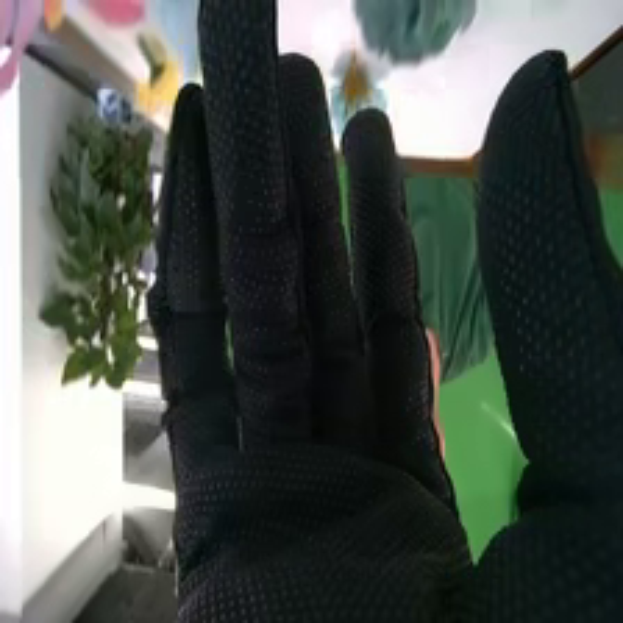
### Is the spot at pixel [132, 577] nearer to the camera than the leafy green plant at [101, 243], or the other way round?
the leafy green plant at [101, 243]

